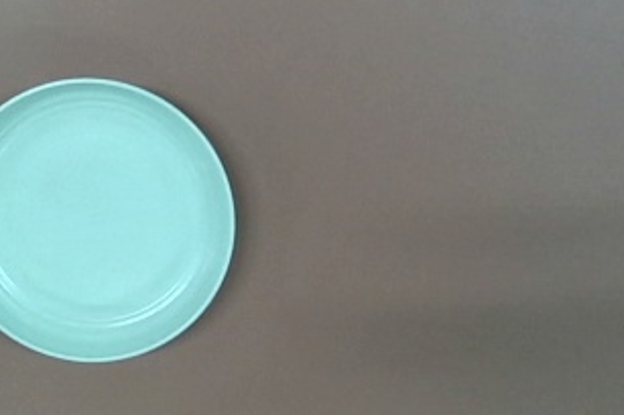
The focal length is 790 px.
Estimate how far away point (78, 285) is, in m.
0.56
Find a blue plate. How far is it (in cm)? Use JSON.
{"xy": [90, 198], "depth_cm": 55.4}
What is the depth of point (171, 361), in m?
0.58
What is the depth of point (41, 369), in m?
0.58
